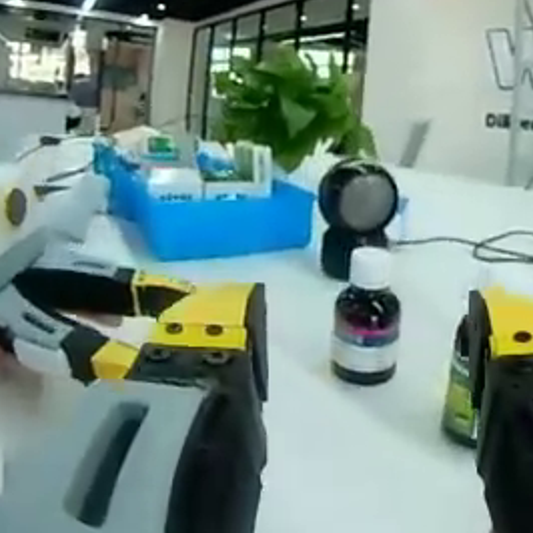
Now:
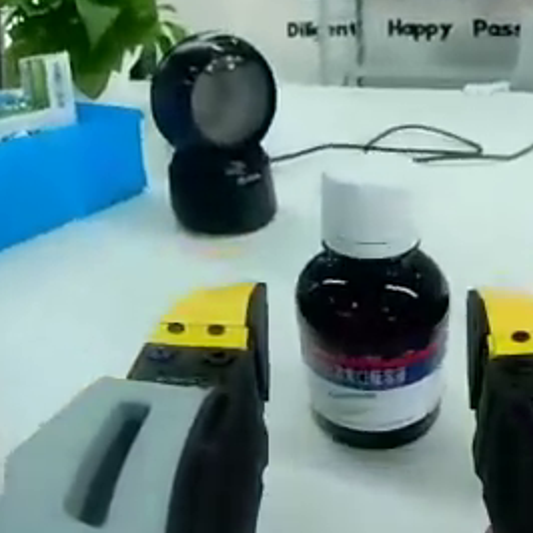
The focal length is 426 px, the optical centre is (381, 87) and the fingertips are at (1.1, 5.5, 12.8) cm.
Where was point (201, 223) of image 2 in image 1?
[336, 273]
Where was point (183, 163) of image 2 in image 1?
[332, 234]
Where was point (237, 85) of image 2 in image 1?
[371, 193]
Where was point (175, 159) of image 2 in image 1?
[328, 231]
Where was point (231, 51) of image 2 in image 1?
[371, 172]
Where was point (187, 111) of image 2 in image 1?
[336, 205]
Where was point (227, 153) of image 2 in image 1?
[359, 234]
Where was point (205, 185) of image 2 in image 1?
[342, 251]
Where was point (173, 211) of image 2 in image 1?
[321, 262]
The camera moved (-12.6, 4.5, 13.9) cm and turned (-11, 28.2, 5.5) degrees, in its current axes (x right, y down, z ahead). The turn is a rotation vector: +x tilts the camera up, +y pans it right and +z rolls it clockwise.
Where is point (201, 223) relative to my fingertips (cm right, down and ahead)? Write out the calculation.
In image 1: (336, 273)
Lens distortion: too large to triangulate
Depth by eye ≈ 26.6 cm
Right of the camera ≈ -12.5 cm
Down from the camera ≈ 9.4 cm
From the fingertips = (right, down, depth) - fingertips = (-12.5, 9.4, 26.6) - (1.1, 5.5, 12.8) = (-13.6, 3.9, 13.8) cm
Would closing now pinch that exact spot? no
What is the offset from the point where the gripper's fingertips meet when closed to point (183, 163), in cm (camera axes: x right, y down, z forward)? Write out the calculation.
In image 1: (332, 234)
Lens distortion: too large to triangulate
Depth by eye ≈ 27.1 cm
Right of the camera ≈ -13.9 cm
Down from the camera ≈ 5.3 cm
From the fingertips = (right, down, depth) - fingertips = (-13.9, 5.3, 27.1) - (1.1, 5.5, 12.8) = (-15.0, -0.2, 14.3) cm
Would closing now pinch that exact spot? no
